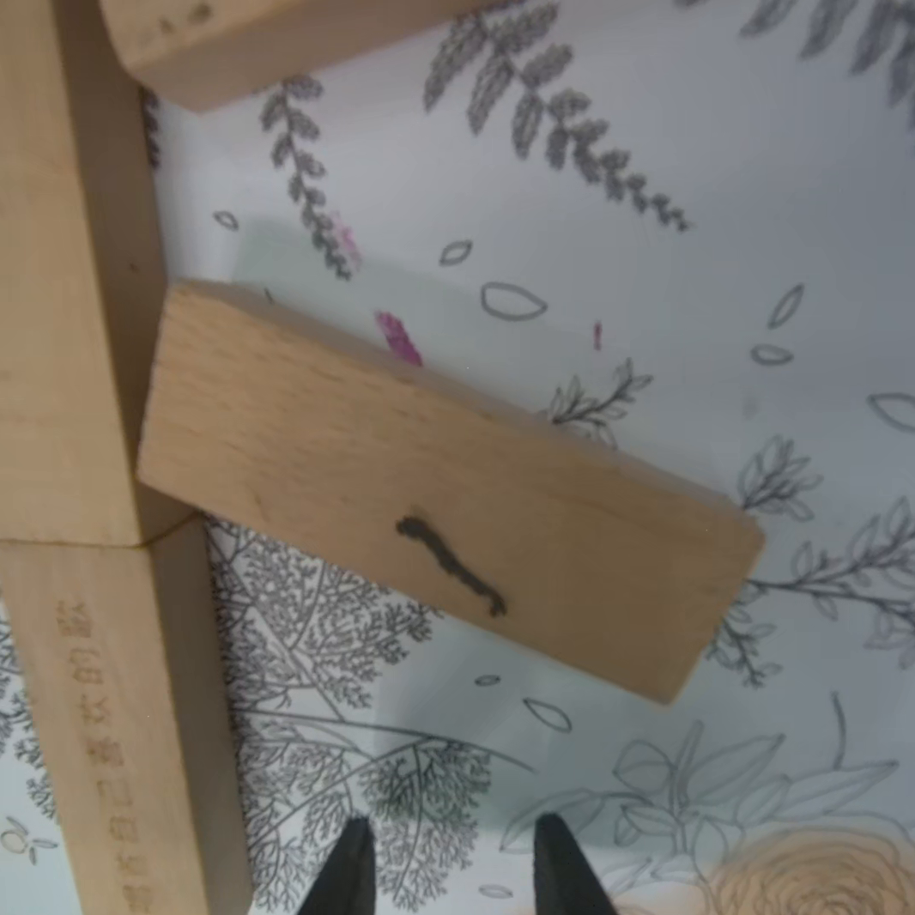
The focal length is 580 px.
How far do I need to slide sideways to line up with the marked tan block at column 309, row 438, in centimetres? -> left 1.7cm
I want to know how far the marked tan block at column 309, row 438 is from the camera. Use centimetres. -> 7.1cm
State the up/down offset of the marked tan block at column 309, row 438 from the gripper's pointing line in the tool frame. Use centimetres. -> up 6.4cm
